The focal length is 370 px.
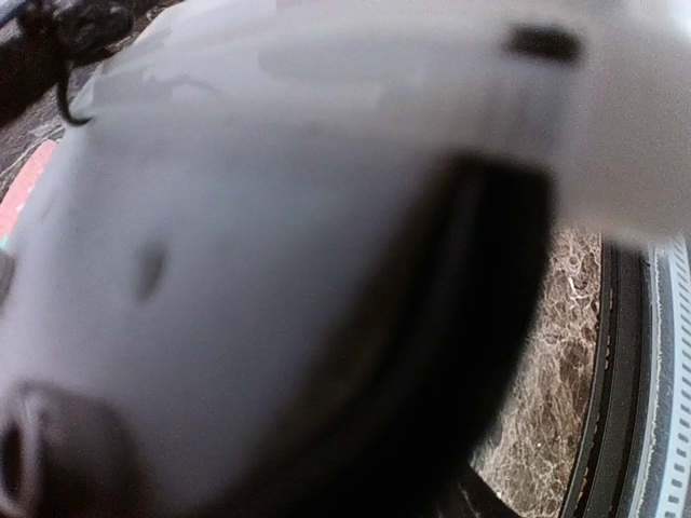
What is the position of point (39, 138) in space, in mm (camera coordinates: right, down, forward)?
(-189, -78, 174)

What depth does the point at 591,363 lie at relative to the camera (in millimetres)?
173

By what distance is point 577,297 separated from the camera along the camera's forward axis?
0.630ft

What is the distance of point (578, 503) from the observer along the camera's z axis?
0.134 meters

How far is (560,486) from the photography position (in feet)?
0.451

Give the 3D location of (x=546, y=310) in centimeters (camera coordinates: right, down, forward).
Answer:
(11.8, 2.8, 18.4)

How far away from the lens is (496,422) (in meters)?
0.150

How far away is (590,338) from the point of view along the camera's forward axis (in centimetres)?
18.1

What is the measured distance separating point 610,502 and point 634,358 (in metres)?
0.093

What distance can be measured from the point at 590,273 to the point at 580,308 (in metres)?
0.031

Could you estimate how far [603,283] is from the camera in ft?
0.665

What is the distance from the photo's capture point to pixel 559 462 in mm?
143

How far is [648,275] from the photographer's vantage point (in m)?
0.216

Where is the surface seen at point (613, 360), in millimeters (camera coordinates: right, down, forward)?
(169, 61, 177)
